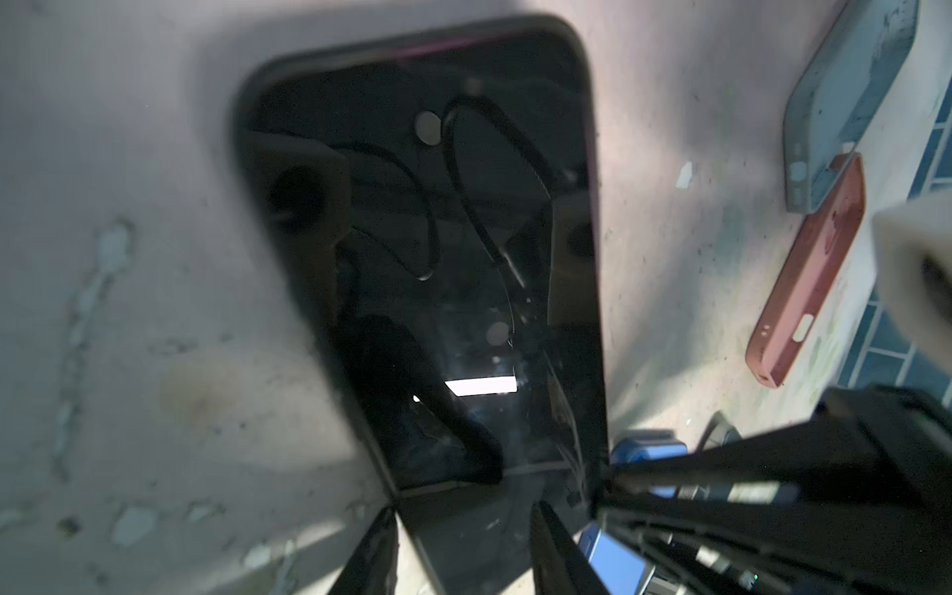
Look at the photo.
> State which side of the image the pink phone case near (809, 277) should be moved toward to align with the gripper.
Left.
> Based on this photo, does the end effector appear right of the grey-blue phone case near (849, 97)?
No.
> Would the gripper's fingertips be past the pink phone case near (809, 277) after a 330 millimetres push forward?
Yes.
> Which vertical direction in the frame gets the grey-blue phone case near (849, 97) over to the pink phone case near (809, 277)?
Down.
